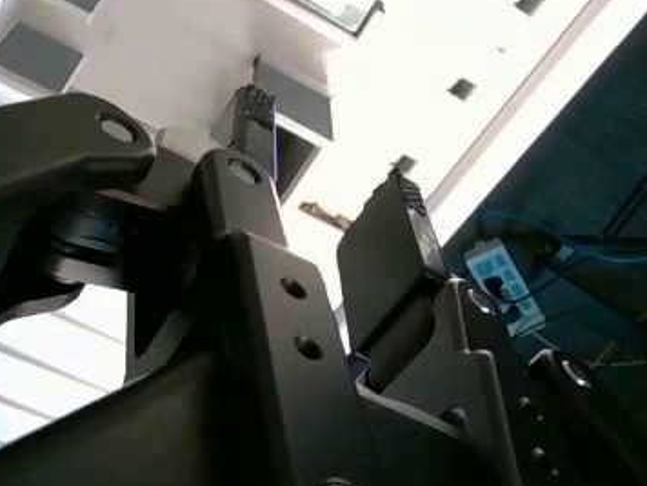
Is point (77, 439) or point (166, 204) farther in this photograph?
point (166, 204)

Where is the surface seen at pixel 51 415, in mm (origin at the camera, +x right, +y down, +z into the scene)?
(-160, 101, 406)

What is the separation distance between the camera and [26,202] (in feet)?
0.304

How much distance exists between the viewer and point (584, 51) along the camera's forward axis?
0.297 m

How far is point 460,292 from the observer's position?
134 millimetres

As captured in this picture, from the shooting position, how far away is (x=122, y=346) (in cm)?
37.9

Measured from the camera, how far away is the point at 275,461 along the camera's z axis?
0.069 metres

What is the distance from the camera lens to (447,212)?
337 millimetres

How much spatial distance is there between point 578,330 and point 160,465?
1.485 metres

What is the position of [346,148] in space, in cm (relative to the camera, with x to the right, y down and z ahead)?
(0.9, -4.0, 31.6)

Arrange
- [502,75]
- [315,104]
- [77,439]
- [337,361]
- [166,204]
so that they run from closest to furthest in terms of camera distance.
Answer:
[77,439] → [337,361] → [166,204] → [315,104] → [502,75]

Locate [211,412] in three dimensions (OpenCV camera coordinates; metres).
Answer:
(-0.013, 0.019, 0.079)

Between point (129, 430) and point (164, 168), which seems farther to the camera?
point (164, 168)

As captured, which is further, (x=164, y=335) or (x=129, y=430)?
(x=164, y=335)

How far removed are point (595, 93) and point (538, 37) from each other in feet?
3.255

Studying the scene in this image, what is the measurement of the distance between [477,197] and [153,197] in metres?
0.243

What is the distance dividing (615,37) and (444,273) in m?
0.196

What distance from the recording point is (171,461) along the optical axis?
2.79 inches

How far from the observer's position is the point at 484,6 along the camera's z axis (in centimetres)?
28.8

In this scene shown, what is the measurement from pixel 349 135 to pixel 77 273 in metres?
0.216

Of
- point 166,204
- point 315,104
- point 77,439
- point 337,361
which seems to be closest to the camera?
point 77,439

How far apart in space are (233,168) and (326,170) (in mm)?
205

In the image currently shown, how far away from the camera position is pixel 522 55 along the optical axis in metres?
0.299
